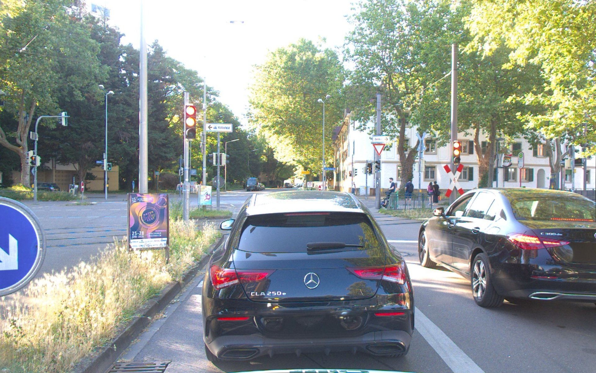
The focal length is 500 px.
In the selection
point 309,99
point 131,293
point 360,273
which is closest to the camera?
point 360,273

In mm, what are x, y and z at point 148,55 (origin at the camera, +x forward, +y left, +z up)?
(8443, 2600, 2053)

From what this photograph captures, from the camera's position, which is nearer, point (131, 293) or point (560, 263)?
point (560, 263)

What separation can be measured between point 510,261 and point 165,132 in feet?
192

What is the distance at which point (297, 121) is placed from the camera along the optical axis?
63.1m

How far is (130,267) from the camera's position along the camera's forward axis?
24.0ft

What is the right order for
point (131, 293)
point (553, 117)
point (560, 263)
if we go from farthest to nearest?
point (553, 117) > point (131, 293) > point (560, 263)

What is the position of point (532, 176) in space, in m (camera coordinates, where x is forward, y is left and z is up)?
(61.70, -28.23, 0.86)

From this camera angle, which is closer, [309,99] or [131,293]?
[131,293]

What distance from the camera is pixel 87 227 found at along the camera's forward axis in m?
17.6

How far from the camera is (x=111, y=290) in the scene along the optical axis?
5494 mm

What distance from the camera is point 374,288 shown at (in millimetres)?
3663

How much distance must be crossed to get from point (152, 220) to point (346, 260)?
5.38 m

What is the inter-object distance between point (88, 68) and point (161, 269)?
3871 centimetres

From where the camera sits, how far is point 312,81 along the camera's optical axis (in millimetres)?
65570

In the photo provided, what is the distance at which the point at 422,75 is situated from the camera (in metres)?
36.4

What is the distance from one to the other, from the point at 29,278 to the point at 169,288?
11.0 feet

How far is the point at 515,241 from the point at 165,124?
58316mm

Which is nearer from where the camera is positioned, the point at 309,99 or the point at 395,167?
the point at 395,167

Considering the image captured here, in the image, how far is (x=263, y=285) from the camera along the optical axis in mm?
3626

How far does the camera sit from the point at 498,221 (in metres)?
6.20

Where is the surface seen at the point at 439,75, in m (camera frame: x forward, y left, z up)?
(36.76, -9.99, 7.50)

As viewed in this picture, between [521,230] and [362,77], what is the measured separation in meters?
37.8
